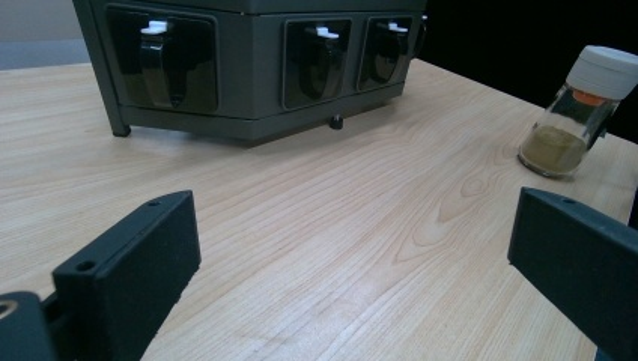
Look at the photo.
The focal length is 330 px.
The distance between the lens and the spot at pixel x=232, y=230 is 292 mm.
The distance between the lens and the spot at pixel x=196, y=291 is 238 mm.
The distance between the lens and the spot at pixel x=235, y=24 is 309 mm.
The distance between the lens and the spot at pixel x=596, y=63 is 378 mm.
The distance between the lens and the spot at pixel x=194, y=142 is 401 mm.
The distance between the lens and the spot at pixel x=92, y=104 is 438 mm.
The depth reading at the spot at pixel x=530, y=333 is 250 mm.
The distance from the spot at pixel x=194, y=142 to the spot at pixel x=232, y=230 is 162 mm.
